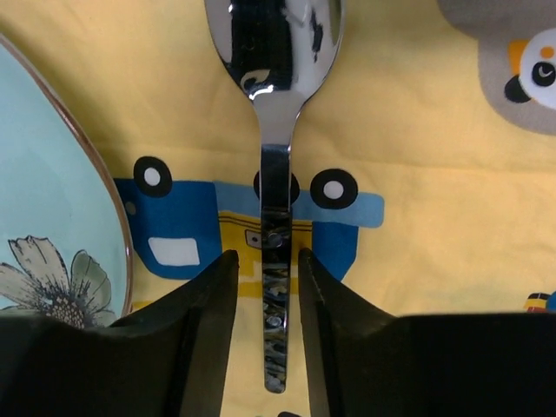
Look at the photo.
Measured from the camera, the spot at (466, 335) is 32 mm away.
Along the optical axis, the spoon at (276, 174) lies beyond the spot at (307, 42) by 29 mm.
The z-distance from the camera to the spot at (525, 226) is 129 mm.
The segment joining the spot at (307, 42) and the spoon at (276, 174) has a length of 47 mm.
